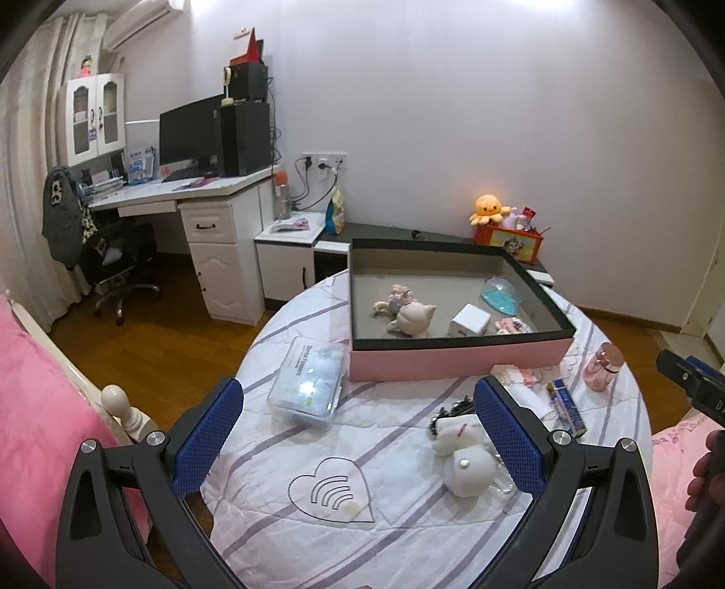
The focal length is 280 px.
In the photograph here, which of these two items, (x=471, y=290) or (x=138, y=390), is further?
(x=138, y=390)

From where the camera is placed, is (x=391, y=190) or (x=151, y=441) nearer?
(x=151, y=441)

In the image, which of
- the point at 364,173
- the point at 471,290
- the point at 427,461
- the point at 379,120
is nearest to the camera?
the point at 427,461

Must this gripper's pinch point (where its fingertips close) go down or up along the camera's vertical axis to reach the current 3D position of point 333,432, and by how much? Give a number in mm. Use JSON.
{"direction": "down", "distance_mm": 85}

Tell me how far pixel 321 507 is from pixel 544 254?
5.742 ft

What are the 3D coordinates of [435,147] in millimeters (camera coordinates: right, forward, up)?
(401, 1223, 761)

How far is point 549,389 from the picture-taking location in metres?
0.26

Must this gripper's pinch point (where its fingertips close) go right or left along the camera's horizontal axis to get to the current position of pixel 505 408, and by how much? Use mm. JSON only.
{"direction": "right", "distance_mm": 51}

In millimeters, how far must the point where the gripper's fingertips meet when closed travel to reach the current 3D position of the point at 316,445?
130

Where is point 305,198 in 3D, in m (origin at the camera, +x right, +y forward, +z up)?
(-0.280, 1.483, 0.557)

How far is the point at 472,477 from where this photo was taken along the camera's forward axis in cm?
15.6

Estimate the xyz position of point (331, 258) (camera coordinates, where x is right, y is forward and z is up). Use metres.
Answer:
(-0.113, 1.273, 0.182)

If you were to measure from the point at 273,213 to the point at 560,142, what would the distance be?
163.9 cm

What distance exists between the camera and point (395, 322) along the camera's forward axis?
33.5 cm

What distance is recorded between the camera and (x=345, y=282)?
0.43 metres

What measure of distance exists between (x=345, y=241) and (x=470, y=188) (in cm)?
71.7

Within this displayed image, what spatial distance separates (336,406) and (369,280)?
0.23 meters

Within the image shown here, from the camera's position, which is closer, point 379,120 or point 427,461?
point 427,461

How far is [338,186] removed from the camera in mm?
1434

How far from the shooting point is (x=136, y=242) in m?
1.32

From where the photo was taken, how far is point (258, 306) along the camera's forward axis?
140.7 centimetres

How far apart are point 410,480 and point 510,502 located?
0.09 metres

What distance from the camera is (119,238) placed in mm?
1228

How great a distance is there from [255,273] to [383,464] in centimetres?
127.4

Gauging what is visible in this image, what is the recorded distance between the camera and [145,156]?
1.42m

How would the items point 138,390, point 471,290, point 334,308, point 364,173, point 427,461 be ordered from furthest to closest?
point 364,173 > point 138,390 > point 471,290 > point 334,308 > point 427,461

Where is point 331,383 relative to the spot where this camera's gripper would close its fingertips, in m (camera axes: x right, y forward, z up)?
(-0.022, 0.114, -0.042)
